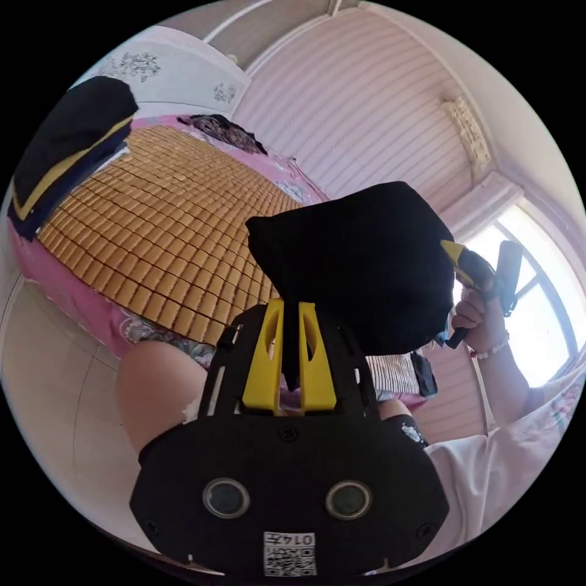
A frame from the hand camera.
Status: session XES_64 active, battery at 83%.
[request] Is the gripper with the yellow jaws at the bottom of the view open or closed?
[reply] Nearly closed, pinching some fabric
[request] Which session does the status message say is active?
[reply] XES_64
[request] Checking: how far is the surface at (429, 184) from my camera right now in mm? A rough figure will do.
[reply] 1535
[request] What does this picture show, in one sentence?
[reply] A fisheye view of a bedroom where a gripper with yellow jaws holds a piece of black fabric in front of a bed covered with a tan tiled mat, with a person's hand and another gripping tool at the right.
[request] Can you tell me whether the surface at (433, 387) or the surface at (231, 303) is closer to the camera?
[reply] surface at (231, 303)
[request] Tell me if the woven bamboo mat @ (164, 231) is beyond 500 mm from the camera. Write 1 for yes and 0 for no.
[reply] 0
